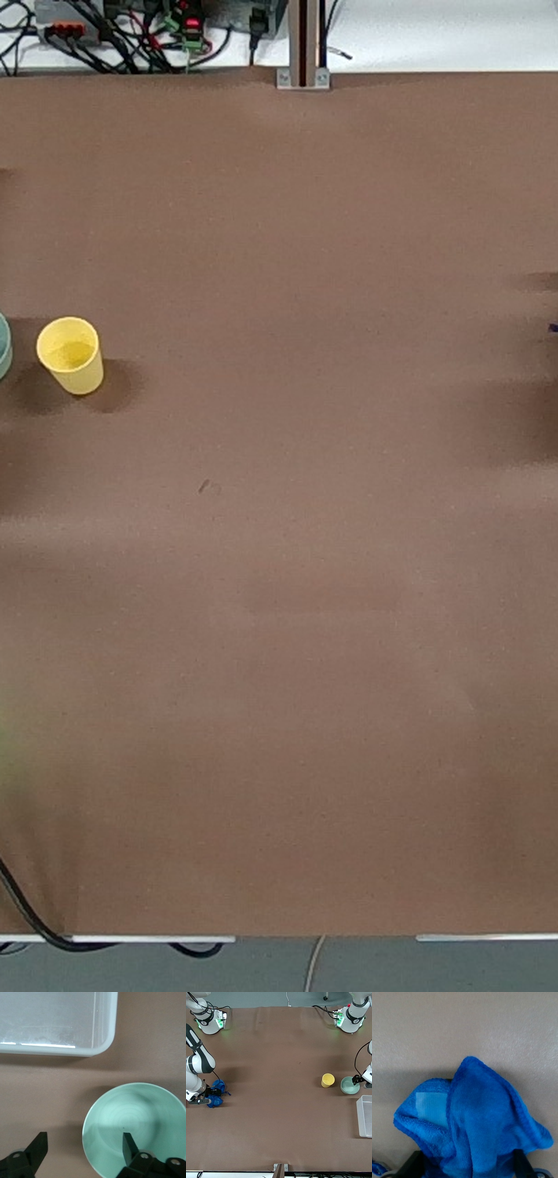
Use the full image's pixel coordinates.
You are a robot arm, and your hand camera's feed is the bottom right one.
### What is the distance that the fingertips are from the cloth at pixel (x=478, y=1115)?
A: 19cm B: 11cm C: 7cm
C: 7cm

